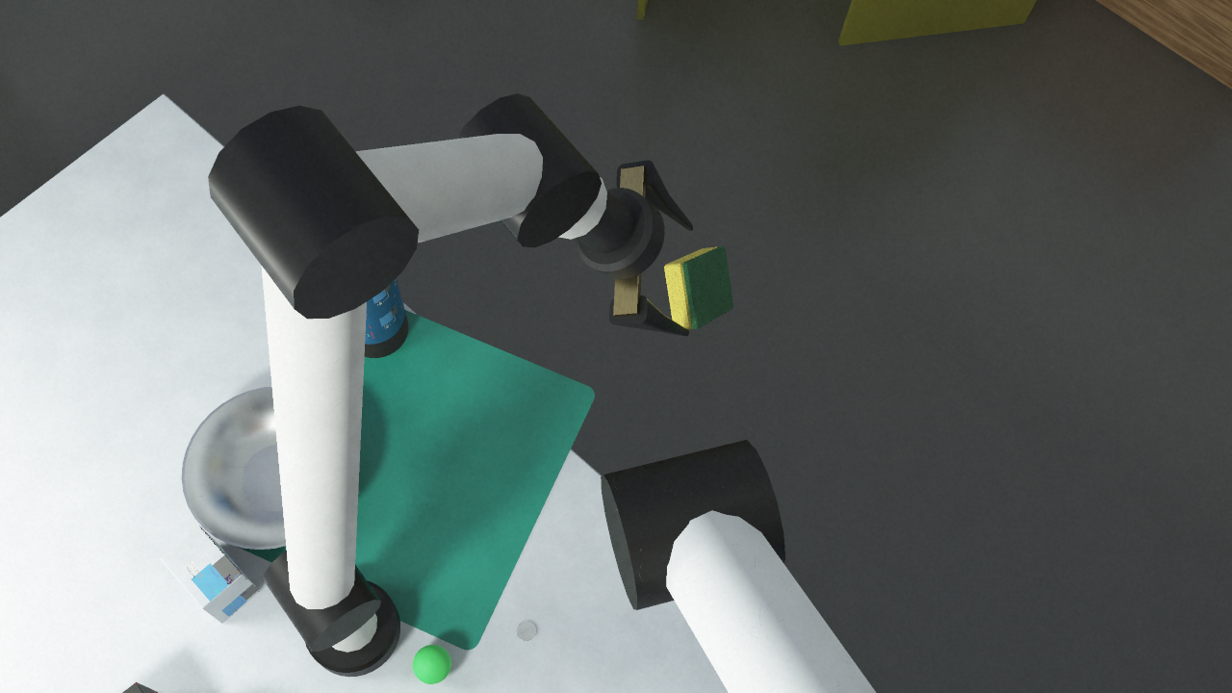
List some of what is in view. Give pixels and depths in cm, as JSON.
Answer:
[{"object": "sponge", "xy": [699, 287], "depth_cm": 108.2}, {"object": "ball", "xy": [431, 664], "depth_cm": 121.9}]

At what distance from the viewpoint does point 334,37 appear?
2500mm

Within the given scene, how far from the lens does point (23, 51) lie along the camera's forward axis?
2451mm

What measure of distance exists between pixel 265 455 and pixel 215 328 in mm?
176

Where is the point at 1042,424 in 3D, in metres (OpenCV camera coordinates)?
(0.792, 0.146, 2.211)

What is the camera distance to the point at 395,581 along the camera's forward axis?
4.234 ft

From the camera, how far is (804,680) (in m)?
0.629

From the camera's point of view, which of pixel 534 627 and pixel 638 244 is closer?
pixel 638 244

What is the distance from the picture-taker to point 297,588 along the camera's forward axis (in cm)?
102.3

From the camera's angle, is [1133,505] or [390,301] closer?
[390,301]

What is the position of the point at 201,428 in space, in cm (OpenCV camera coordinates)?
(-45.4, 9.0, 130.5)

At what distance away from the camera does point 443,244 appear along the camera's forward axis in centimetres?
231.0

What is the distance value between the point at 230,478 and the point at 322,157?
825 millimetres

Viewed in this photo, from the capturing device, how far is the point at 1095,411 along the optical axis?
7.307 ft

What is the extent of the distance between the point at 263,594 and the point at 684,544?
0.709 m

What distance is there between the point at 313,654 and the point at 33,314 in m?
0.545

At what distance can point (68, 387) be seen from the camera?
136.5 centimetres

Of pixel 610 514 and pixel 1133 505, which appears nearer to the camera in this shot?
pixel 610 514
